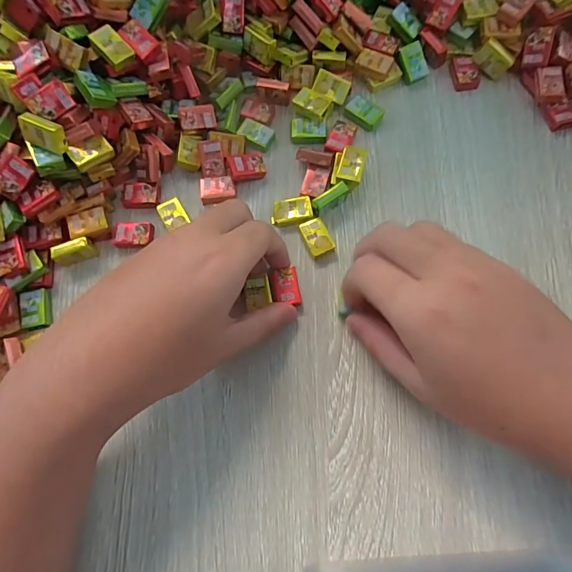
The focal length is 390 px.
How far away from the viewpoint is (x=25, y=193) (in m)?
0.258

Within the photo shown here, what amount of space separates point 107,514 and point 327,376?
0.508 ft

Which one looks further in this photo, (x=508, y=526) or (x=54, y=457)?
(x=508, y=526)

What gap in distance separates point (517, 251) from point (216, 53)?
255 millimetres

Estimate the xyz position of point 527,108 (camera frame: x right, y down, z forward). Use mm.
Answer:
(179, -131, 291)

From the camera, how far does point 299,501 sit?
0.753 ft

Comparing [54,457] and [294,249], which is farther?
[294,249]

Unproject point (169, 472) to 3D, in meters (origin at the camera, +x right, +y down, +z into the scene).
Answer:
(-0.071, 0.113, 0.239)

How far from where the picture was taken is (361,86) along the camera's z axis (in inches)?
11.97

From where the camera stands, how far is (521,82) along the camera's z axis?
29.8 cm

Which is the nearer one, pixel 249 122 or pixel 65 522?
pixel 65 522

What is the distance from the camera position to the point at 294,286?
259 millimetres

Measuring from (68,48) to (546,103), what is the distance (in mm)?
332

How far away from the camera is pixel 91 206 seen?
27.2cm

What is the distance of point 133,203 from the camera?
282 mm

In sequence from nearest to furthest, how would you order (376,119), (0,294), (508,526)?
(508,526), (0,294), (376,119)

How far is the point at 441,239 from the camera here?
0.206m

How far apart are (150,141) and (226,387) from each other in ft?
0.597

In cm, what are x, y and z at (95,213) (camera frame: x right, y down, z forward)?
(-13.1, -5.0, 27.0)

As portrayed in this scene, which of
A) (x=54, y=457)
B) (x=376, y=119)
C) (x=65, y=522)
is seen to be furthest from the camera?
(x=376, y=119)

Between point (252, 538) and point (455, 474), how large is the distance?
0.403 ft

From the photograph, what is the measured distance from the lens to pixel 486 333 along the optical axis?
175 mm

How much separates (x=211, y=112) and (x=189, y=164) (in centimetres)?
4.1
